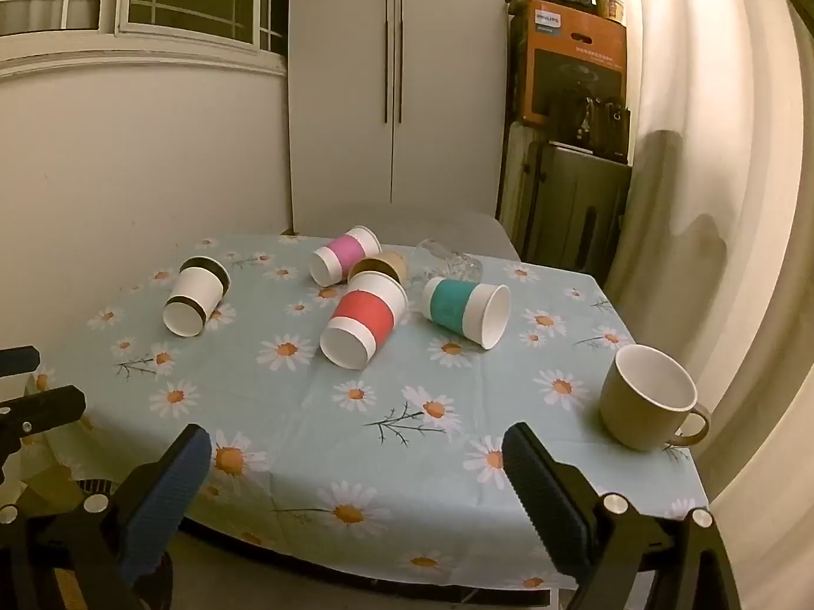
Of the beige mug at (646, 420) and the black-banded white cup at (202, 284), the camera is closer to the beige mug.
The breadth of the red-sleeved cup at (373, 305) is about 5.8 centimeters.
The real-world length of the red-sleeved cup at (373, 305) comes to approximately 11.0 centimeters.
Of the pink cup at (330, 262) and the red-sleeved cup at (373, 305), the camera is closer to the red-sleeved cup.
